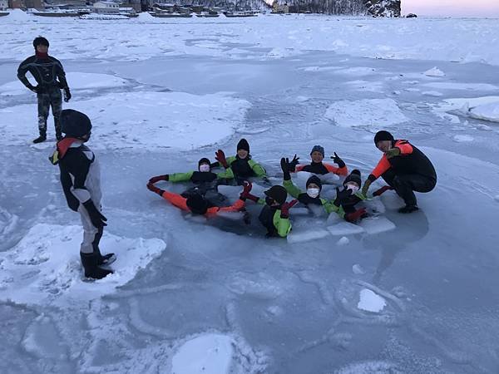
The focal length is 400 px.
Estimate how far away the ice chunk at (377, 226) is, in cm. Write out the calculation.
Edges: (358, 224), (395, 227)
True size ≈ 36.9 cm
Apparent size = √((395 − 358)² + (227 − 224)²) = 37 px
Depth = focal length × true size / apparent size = 400 × 36.9 / 37 = 398.9 cm
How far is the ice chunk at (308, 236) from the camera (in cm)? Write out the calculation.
Edges: (286, 239), (328, 231)
True size ≈ 40.4 cm
Apparent size = √((328 − 286)² + (239 − 231)²) = 43 px
Depth = focal length × true size / apparent size = 400 × 40.4 / 43 = 375.8 cm
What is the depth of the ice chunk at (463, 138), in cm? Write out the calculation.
Edges: (453, 138), (474, 138)
True size ≈ 35.0 cm
Apparent size = 474 − 453 = 21 px
Depth = focal length × true size / apparent size = 400 × 35.0 / 21 = 666.7 cm
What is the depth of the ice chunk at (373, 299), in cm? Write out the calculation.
Edges: (359, 297), (386, 304)
True size ≈ 20.4 cm
Apparent size = √((386 − 359)² + (304 − 297)²) = 28 px
Depth = focal length × true size / apparent size = 400 × 20.4 / 28 = 291.4 cm
